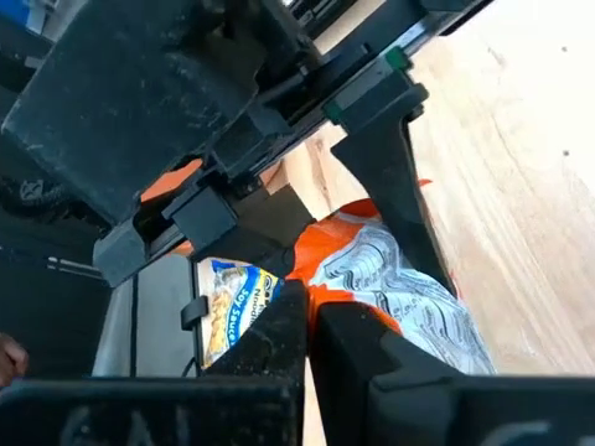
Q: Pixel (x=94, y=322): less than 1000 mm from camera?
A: nope
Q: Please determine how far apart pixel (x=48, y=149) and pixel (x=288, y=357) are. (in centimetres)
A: around 7.2 cm
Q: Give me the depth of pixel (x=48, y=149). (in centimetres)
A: around 8.7 cm
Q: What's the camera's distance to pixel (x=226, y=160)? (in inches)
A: around 5.1 in
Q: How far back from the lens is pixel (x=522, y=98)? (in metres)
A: around 0.328 m
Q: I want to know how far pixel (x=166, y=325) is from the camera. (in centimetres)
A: around 206.8 cm
